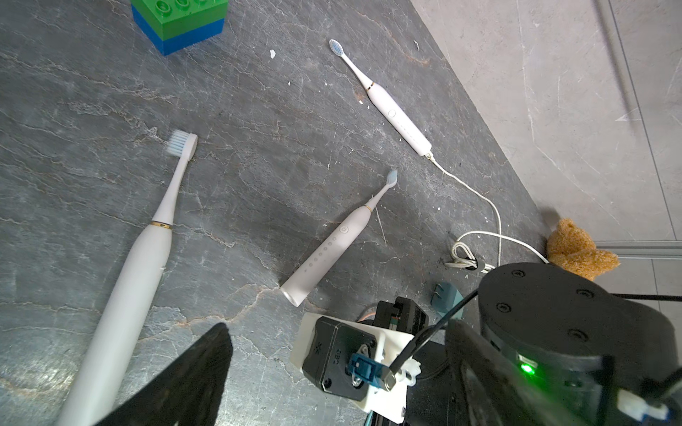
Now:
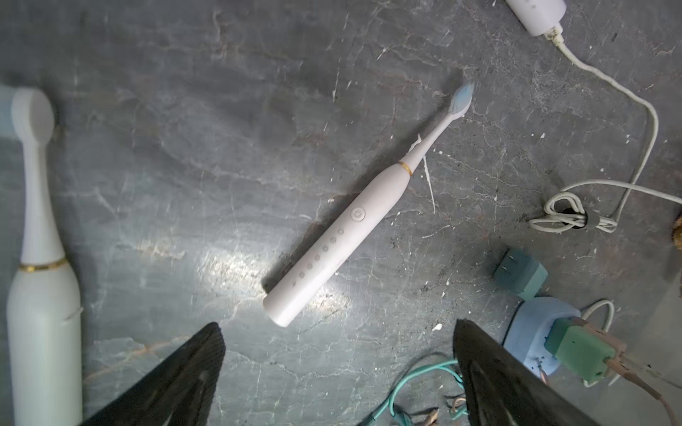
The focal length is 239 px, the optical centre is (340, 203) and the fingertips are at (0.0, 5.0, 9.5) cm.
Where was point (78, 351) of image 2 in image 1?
[150, 303]
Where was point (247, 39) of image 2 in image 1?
[290, 134]
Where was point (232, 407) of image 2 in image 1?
[236, 408]
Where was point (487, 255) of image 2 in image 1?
[424, 286]
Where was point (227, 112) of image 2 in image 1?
[275, 164]
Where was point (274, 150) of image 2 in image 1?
[296, 189]
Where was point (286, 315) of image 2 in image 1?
[297, 298]
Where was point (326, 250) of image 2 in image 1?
[326, 250]
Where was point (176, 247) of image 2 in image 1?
[230, 238]
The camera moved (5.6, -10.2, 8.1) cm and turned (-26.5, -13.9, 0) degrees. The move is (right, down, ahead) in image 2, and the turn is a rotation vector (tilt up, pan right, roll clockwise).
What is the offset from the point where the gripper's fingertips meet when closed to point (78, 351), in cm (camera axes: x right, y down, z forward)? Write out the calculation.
Match in image 1: (150, 303)
Lens distortion: small
With the camera's turn undone = (150, 303) rotated by (26.5, 13.9, 0) degrees = (240, 182)
Disparity in y = 182 - 351 = -169 px
Pixels from centre = 182 - 203 = -21 px
Depth = (focal length · move down - pixels from centre · move ahead) / disparity = (239 · (-10.2) - (-21) · 8.1) / (-169) = (-2437.8 - (-170.1)) / (-169) = -2267.7 / (-169) = 13.4 cm
Right of the camera ≈ -14.7 cm
Down from the camera ≈ 7.8 cm
Offset = (right, down, depth) - fingertips = (-14.7, 7.8, 13.4) - (0.0, 5.0, 9.5) = (-14.7, 2.8, 3.9) cm
Would the fingertips close on that exact spot? no
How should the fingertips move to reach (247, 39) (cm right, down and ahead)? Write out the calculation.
Match in image 1: (290, 134)
Lens distortion: small
With the camera's turn undone = (290, 134) rotated by (26.5, 13.9, 0) degrees = (344, -13)
Disparity in x = 344 - 247 = 97 px
Pixels from centre = 344 - 340 = 4 px
Depth = (focal length · move right - pixels from centre · move ahead) / disparity = (239 · 5.6 - 4 · 8.1) / 97 = (1338.4 - 32.4) / 97 = 1306 / 97 = 13.5 cm
Right of the camera ≈ -5.3 cm
Down from the camera ≈ -8.7 cm
Offset = (right, down, depth) - fingertips = (-5.3, -8.7, 13.5) - (0.0, 5.0, 9.5) = (-5.3, -13.7, 4.0) cm
Would the fingertips close on that exact spot? no
